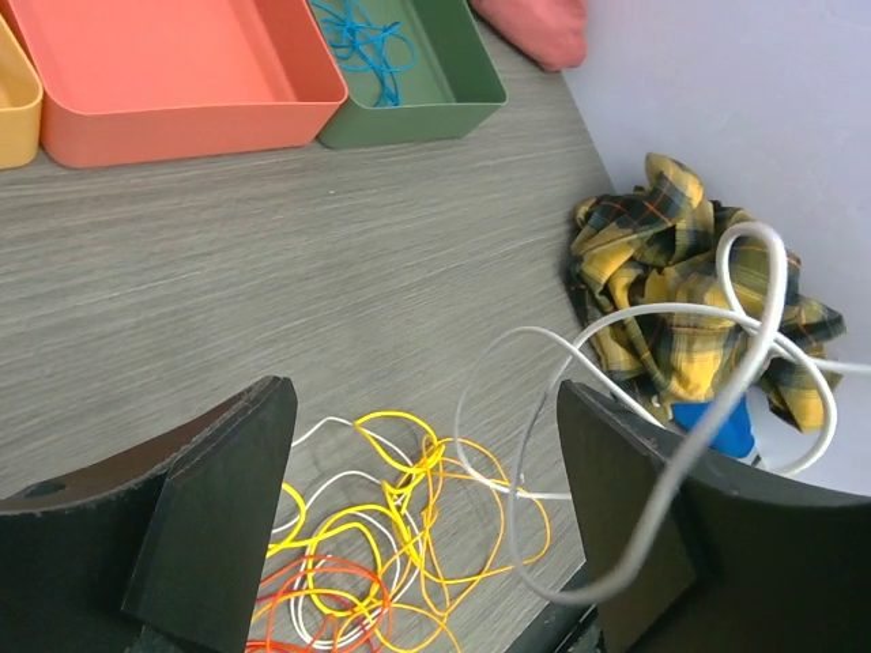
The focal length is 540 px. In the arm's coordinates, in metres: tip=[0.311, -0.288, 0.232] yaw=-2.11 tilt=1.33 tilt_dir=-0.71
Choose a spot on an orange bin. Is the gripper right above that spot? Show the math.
Orange bin: at (150, 80)
Spot straight below the gripper: (217, 477)
Offset right in the picture: about -0.085 m
Offset up in the picture: about 0.247 m
Picture right, in the arm's axes = (cos(yaw), sin(yaw)) = (cos(-2.11), sin(-2.11)) = (-0.513, -0.858)
Picture up, in the arm's axes = (-sin(yaw), cos(yaw)) = (0.858, -0.513)
Move = offset right * picture right + offset up * picture up = -0.085 * (-0.513, -0.858) + 0.247 * (0.858, -0.513) = (0.256, -0.054) m
Goal = tip + move = (0.311, -0.288) + (0.256, -0.054) = (0.567, -0.342) m
Distance to move = sqrt(0.256^2 + (-0.054)^2) = 0.262 m
Lined up (within 0.02 m)? 0.262 >= 0.02, so no
